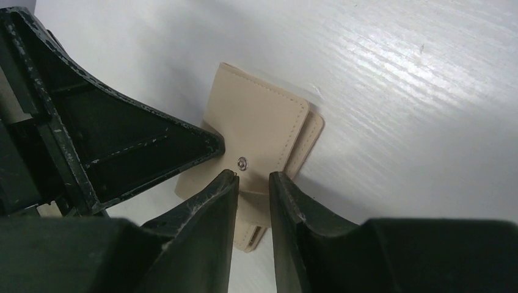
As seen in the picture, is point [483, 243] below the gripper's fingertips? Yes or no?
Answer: yes
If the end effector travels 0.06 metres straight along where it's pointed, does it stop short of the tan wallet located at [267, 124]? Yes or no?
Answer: no
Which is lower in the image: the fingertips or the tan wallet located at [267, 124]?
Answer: the fingertips
